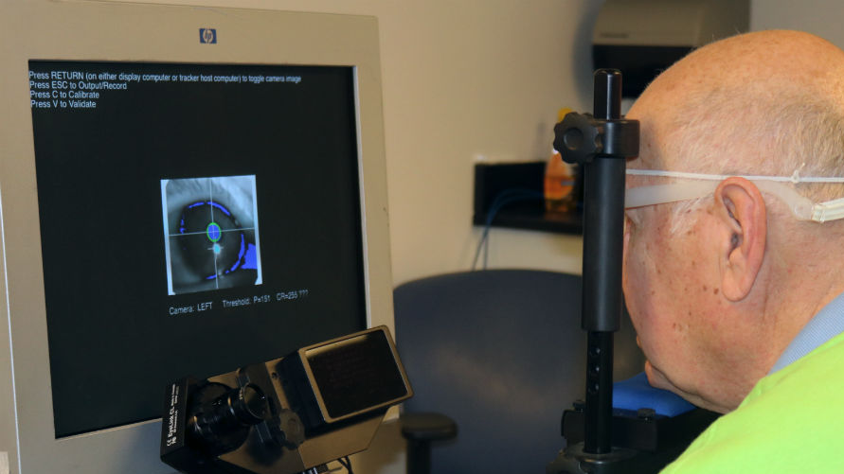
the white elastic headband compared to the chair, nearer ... white elastic headband
